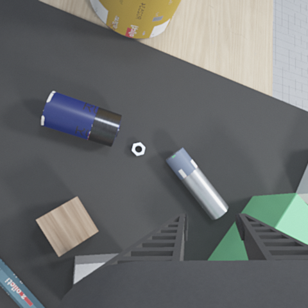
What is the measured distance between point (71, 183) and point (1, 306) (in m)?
0.088

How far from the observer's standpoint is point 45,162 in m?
0.220

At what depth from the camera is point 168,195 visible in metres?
0.239

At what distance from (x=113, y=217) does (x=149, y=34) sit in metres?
0.158

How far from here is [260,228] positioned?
0.125m

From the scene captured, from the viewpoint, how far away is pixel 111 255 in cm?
21.1

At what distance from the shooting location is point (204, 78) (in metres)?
0.269

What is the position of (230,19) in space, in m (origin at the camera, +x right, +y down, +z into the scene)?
(0.082, -0.144, 0.294)

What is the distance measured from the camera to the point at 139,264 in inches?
2.72

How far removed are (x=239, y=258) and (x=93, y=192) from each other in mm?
121

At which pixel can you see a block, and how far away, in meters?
(67, 226), 0.190 meters

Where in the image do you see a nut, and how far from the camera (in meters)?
(141, 146), 0.237 meters

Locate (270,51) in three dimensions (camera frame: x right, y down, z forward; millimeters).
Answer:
(132, -116, 302)

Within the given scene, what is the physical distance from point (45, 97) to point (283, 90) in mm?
1171

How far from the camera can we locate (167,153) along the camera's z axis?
9.66 inches

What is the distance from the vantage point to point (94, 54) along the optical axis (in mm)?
244

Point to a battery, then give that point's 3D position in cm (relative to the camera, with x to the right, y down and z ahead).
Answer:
(197, 183), at (3.6, 2.5, 22.8)
